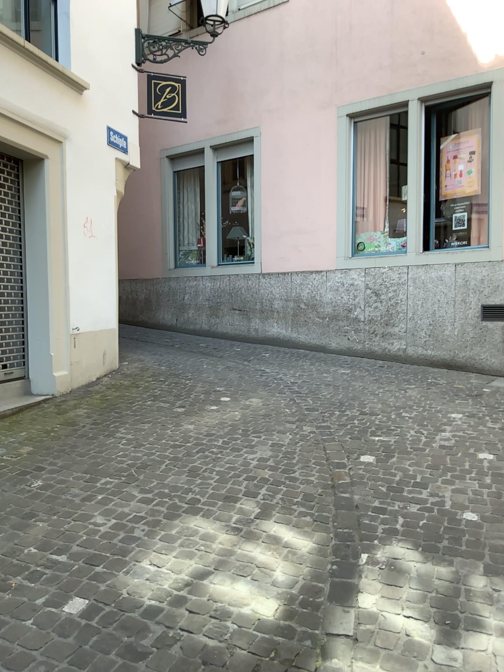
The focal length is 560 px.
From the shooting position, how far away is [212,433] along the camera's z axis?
4238 mm

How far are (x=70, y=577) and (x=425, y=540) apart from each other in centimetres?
163

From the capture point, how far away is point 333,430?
4305 mm

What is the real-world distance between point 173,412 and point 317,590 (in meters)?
2.65

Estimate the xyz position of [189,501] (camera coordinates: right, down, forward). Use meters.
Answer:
(-0.36, 0.93, 3.11)

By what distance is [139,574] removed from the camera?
2395mm

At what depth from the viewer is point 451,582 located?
2.33m

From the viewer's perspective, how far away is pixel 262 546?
2.64m

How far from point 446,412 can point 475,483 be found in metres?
1.42

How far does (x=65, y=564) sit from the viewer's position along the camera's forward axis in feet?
8.09

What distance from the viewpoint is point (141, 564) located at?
247 centimetres

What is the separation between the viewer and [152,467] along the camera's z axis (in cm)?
359

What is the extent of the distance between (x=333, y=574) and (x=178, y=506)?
39.0 inches

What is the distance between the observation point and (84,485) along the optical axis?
3.30 meters

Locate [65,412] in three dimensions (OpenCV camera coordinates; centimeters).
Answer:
(-160, 67, 475)

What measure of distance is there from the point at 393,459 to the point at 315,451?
54cm

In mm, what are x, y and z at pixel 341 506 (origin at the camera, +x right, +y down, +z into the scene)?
(483, 945, 3047)
